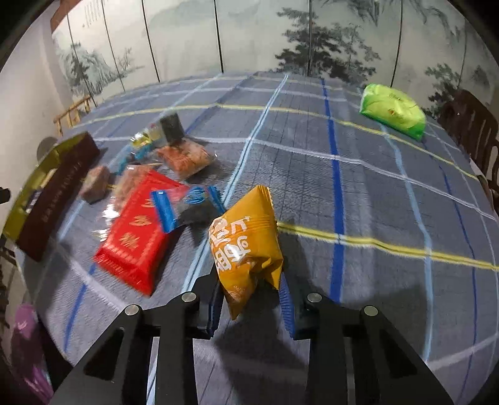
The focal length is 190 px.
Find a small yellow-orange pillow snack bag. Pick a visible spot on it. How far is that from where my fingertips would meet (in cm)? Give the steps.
Where the fingertips would meet: at (252, 264), depth ~ 12.9 cm
Small yellow-orange pillow snack bag: at (246, 243), depth ~ 9.6 cm
Forward = object depth - fingertip depth = 9.6 - 12.9 = -3.3 cm
Right of the fingertips ~ -0.3 cm
Down from the fingertips ~ -2.0 cm
Total distance = sqrt(forward**2 + right**2 + down**2) = sqrt((-3.3)**2 + (-0.3)**2 + (-2.0)**2) = 3.9 cm
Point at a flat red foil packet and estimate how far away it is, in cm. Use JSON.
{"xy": [137, 237], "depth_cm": 13.7}
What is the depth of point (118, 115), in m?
0.385
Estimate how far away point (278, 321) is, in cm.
11.3
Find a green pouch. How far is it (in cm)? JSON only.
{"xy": [393, 109], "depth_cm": 23.8}
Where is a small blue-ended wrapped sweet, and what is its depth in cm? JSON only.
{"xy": [187, 209], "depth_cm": 14.0}
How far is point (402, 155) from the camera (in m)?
0.214
